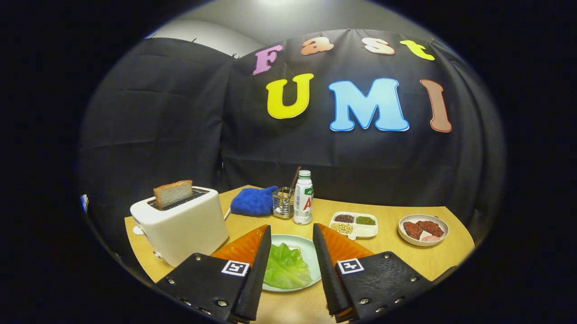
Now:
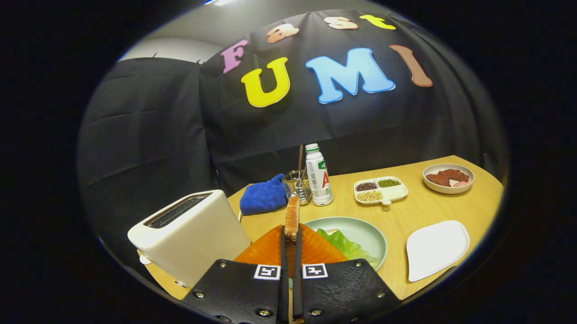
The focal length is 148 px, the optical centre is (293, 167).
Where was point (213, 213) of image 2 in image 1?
[205, 209]
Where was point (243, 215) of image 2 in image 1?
[231, 212]
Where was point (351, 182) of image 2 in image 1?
[334, 210]
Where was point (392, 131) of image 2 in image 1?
[390, 170]
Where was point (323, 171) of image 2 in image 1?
[308, 196]
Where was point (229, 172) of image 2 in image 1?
[232, 167]
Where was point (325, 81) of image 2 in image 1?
[342, 108]
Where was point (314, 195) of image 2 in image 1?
[295, 214]
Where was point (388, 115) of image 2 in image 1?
[391, 155]
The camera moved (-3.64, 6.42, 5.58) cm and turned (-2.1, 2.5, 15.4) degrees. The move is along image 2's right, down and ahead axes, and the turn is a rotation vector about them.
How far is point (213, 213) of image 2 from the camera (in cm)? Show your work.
Match in image 1: (205, 209)
Lens distortion: too large to triangulate
Depth by eye: about 19.9 cm
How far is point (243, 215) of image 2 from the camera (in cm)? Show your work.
Match in image 1: (231, 212)
Lens distortion: too large to triangulate
Depth by eye: about 45.1 cm
